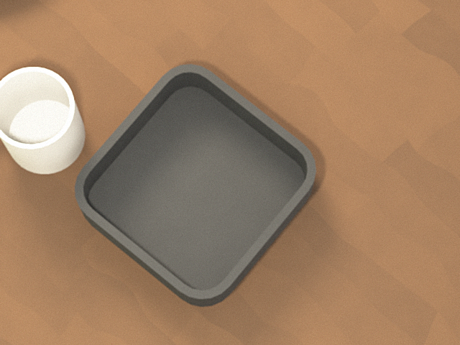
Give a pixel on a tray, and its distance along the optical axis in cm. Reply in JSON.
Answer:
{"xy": [195, 185], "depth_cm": 115.3}

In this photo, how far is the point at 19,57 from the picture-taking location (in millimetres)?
1185

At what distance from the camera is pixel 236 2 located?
119.7cm

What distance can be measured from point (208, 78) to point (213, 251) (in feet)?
0.480

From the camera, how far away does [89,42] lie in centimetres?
118.9

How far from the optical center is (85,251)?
3.749 feet

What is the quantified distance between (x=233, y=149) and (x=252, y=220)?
64 millimetres

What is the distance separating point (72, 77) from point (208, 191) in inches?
6.21

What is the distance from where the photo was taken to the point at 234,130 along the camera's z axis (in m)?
1.165

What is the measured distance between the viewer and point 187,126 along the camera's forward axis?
3.826ft

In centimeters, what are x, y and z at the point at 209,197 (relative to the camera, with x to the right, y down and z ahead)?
(-1.7, 2.1, 115.1)

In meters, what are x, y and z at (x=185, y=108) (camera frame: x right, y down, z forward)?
(-0.039, -0.056, 1.170)

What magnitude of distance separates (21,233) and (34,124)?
0.096 meters

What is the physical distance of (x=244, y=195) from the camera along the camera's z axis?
45.32 inches

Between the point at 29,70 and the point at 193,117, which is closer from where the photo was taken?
the point at 29,70

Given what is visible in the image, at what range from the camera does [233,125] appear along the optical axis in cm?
116.6
